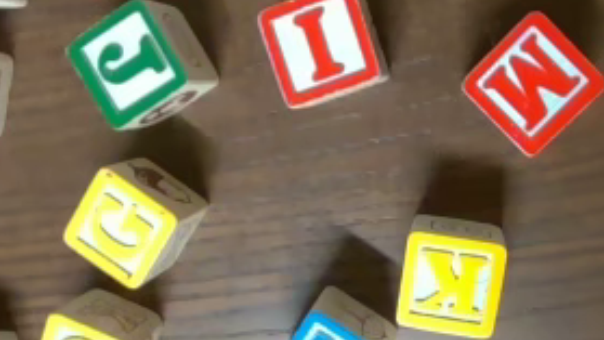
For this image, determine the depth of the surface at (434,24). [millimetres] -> 231 mm
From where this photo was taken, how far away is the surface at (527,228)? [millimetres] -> 231 mm
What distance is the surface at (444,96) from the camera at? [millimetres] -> 233 mm
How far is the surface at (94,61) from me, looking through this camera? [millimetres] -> 225 mm
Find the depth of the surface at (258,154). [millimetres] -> 249 mm
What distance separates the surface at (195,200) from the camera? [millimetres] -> 248 mm
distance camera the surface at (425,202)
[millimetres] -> 238 mm
